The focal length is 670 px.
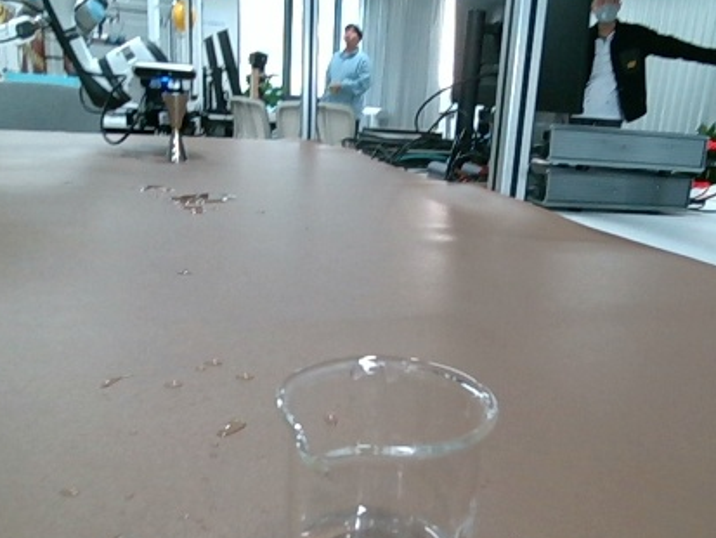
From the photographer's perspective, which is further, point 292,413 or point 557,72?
point 557,72

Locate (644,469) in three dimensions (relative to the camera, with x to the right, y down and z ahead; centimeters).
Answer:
(10.7, 7.5, 24.0)

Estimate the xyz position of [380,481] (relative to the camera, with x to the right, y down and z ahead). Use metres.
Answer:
(0.006, 0.053, 0.165)

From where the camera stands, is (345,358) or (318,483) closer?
(318,483)

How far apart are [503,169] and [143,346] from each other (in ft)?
2.135

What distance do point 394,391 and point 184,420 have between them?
119 mm

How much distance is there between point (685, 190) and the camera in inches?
39.97

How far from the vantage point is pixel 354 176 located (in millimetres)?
1148

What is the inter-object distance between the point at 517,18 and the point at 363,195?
11.79 inches

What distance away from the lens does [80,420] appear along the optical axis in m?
0.263

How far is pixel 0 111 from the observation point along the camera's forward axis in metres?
2.653

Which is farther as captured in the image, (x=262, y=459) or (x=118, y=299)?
(x=118, y=299)

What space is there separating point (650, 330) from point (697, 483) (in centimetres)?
18.8

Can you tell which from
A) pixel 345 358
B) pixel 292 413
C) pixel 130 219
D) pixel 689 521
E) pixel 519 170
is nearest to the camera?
pixel 292 413

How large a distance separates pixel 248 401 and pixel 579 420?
5.58 inches

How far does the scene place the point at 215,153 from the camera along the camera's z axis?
4.708 ft

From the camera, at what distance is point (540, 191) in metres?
1.001

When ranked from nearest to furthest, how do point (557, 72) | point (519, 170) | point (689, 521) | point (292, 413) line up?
point (292, 413) → point (689, 521) → point (519, 170) → point (557, 72)

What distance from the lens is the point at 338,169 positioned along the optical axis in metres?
1.267

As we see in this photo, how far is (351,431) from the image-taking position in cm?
17.6

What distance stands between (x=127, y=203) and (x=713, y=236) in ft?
2.351

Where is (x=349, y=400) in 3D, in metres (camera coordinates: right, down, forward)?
(-0.002, 0.034, 0.173)

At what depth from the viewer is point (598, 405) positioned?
0.968ft
